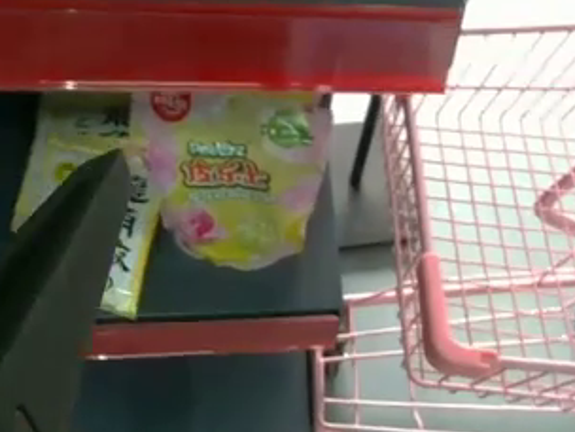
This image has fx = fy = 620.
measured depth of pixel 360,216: 121.9 cm
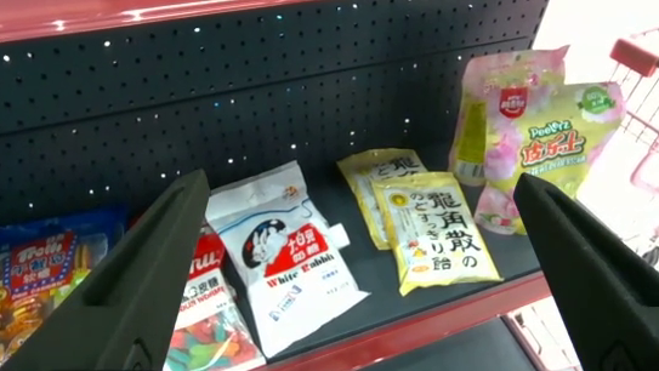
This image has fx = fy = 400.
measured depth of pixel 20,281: 46.7 cm
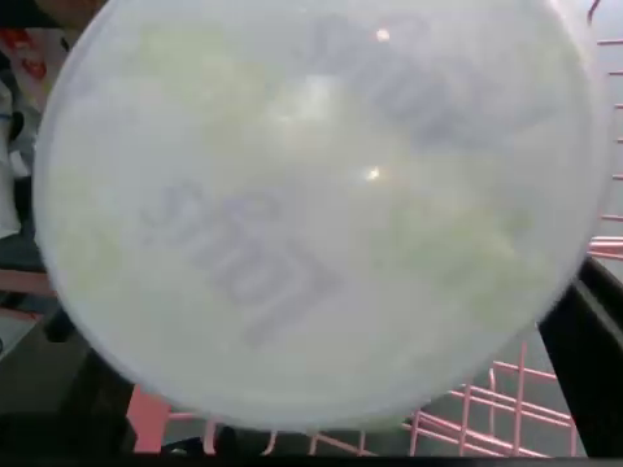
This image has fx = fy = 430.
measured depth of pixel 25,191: 53.3 cm
